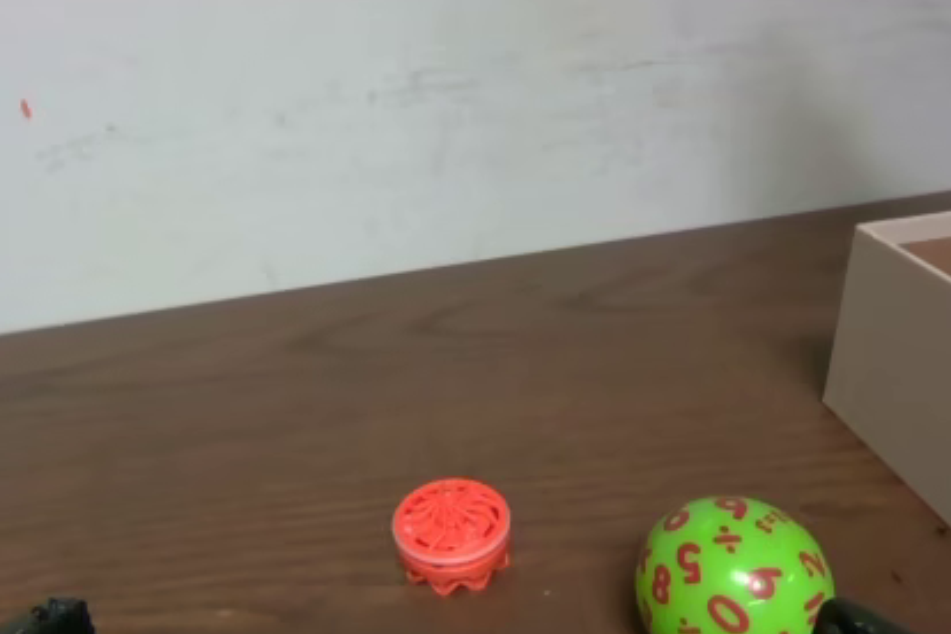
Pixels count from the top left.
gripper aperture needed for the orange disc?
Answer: 0.049 metres
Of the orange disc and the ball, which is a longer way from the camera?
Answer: the orange disc
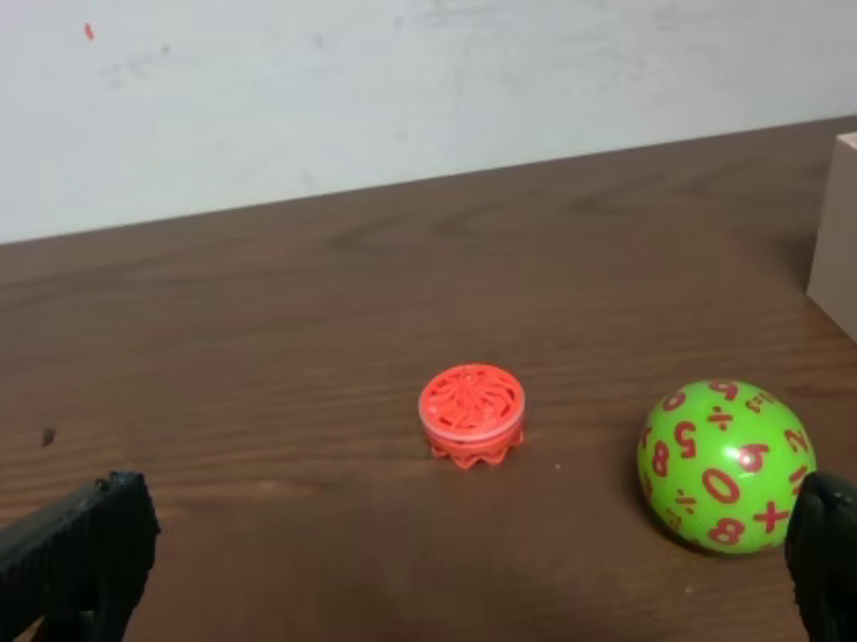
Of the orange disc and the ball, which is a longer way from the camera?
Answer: the orange disc
